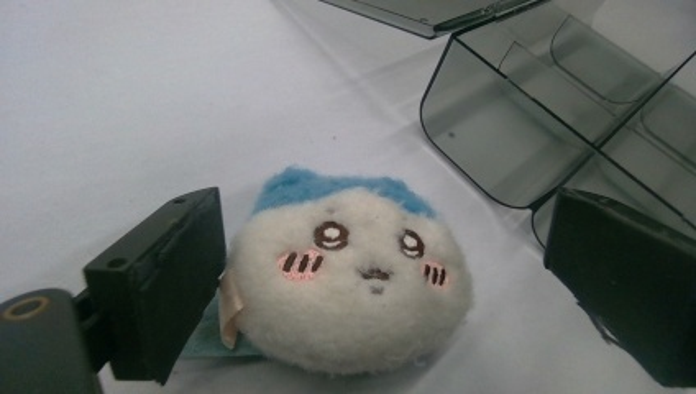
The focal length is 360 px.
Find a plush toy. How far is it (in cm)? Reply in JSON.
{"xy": [348, 284], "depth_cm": 8.0}
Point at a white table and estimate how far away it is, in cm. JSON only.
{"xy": [123, 99], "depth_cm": 13.4}
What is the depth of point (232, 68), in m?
0.15
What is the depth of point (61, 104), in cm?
12.7
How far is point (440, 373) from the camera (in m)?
0.10
